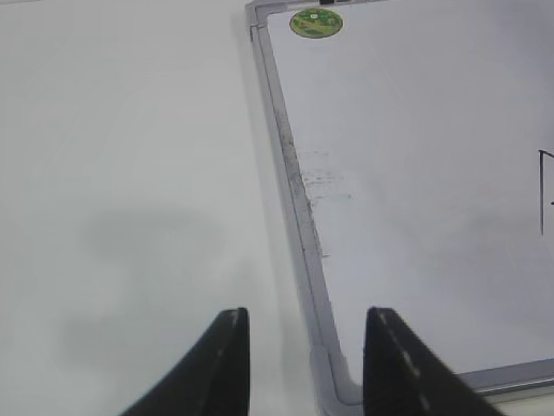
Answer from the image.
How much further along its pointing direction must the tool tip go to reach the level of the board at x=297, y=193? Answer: 27.8 centimeters.
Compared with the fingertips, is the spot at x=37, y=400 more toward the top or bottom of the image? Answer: Bottom.
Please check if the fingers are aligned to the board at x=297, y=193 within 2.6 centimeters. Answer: No.
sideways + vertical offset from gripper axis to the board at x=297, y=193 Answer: 0.4 centimeters to the left, 6.2 centimeters down.
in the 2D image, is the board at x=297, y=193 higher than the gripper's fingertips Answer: Yes.
